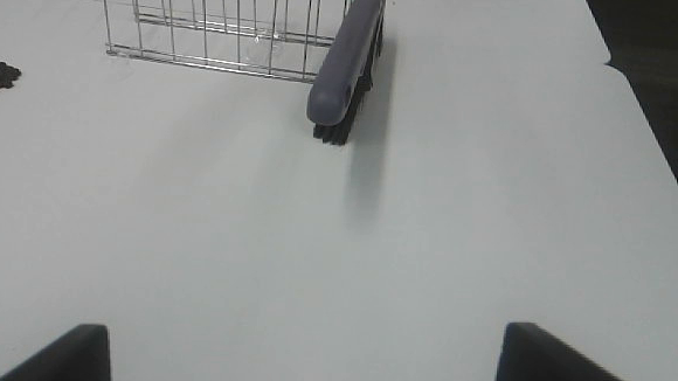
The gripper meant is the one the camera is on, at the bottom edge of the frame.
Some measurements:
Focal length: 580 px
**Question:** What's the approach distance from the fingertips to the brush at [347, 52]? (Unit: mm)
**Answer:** Around 370 mm.

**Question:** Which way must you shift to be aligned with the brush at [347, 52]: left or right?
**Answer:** Right.

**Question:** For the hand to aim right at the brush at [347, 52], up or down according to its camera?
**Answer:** Up.

